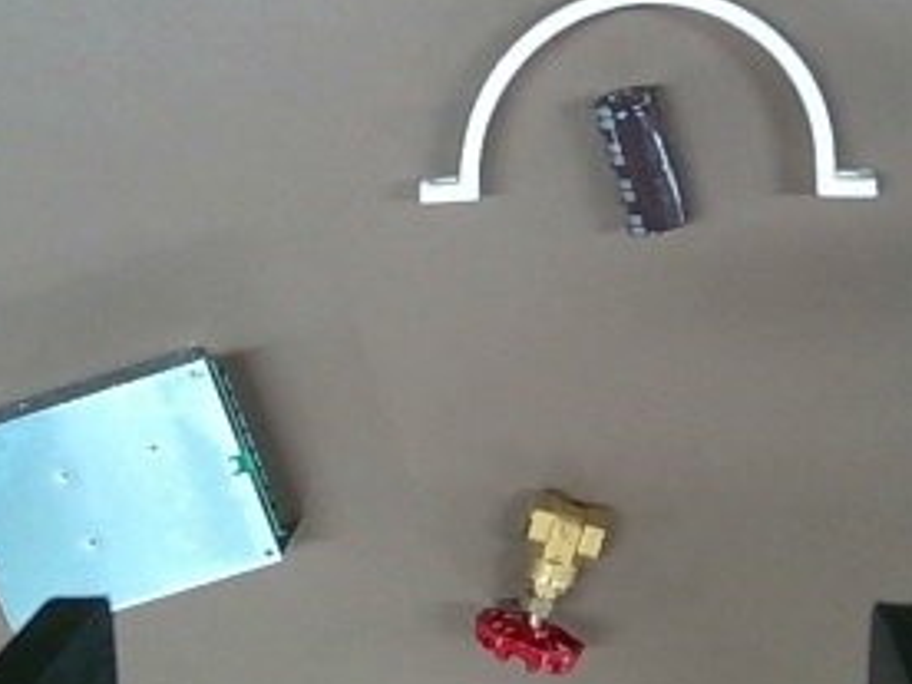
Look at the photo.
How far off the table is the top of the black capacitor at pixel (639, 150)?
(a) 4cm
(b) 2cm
b
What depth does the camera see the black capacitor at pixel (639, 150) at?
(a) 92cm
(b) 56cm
b
